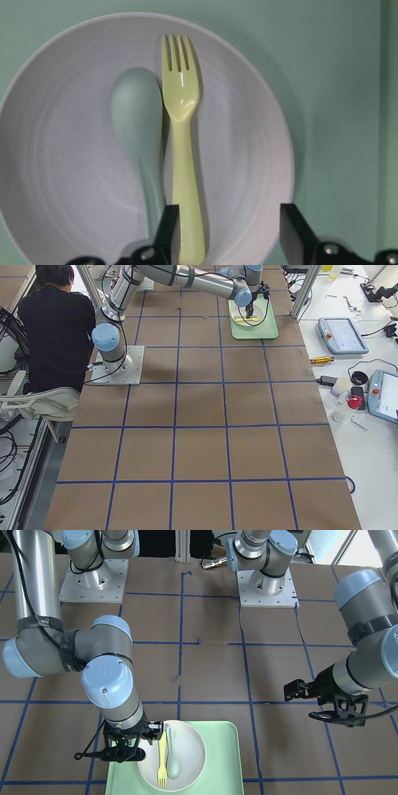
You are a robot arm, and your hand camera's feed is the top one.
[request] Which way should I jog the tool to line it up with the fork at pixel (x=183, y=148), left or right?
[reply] left
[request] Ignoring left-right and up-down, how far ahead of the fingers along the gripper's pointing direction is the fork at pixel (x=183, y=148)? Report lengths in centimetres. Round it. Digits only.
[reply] 6
